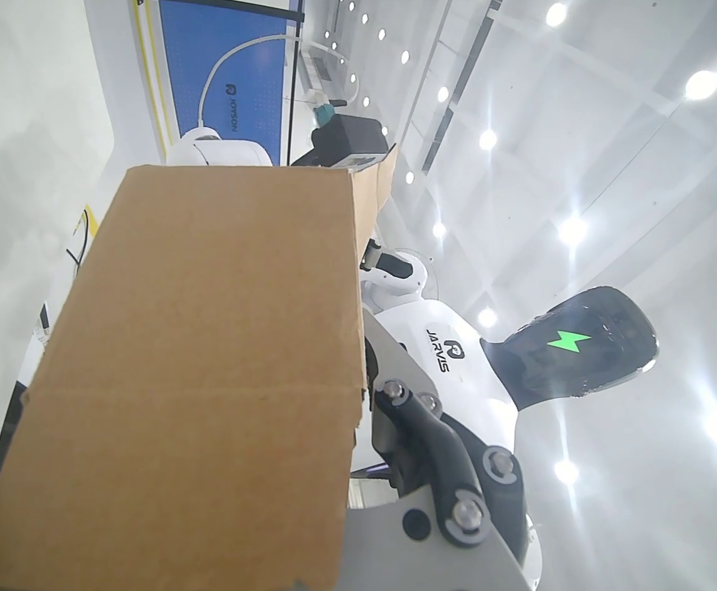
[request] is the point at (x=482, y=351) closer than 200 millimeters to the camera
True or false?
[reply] false
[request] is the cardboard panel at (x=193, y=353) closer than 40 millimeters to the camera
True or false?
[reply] false
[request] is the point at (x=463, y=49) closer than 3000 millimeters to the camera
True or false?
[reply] false
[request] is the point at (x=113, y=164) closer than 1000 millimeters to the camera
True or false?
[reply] false
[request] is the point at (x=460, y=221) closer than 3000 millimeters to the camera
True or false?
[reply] false
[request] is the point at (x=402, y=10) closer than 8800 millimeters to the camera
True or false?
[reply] true
